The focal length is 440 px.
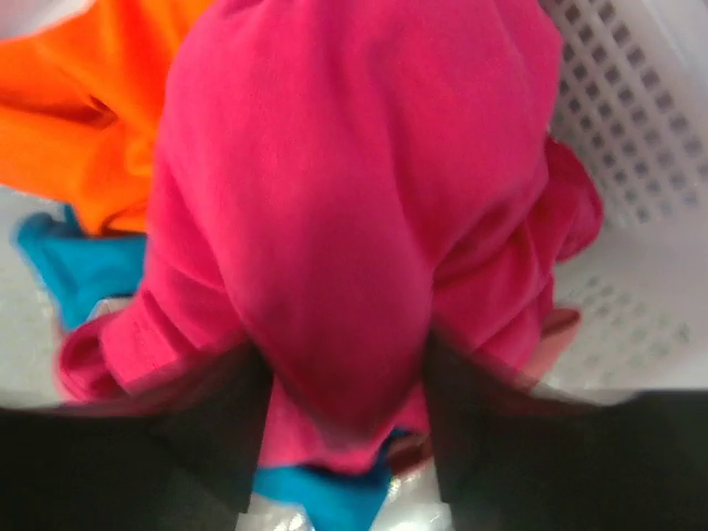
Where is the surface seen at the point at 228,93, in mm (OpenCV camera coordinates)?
(-29, -37, 93)

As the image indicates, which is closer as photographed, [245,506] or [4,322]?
[245,506]

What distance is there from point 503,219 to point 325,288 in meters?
0.071

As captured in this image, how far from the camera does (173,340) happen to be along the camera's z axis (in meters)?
0.132

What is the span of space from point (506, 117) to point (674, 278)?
14.3 cm

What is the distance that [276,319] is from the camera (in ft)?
0.345

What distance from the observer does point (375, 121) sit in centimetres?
9.7

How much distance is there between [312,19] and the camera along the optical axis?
91 mm

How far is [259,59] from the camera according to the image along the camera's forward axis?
9.1 centimetres

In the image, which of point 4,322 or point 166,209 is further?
point 4,322

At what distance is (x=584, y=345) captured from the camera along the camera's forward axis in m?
0.195

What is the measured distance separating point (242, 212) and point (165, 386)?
3.9cm

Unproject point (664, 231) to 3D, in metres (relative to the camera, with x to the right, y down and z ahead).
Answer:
(0.140, -0.015, 0.200)

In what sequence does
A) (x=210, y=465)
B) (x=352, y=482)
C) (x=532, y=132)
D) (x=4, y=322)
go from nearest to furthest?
(x=210, y=465) < (x=532, y=132) < (x=352, y=482) < (x=4, y=322)

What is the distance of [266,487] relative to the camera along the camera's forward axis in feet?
0.563

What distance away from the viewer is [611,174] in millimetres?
214

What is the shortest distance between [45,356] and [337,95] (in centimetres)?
32.4
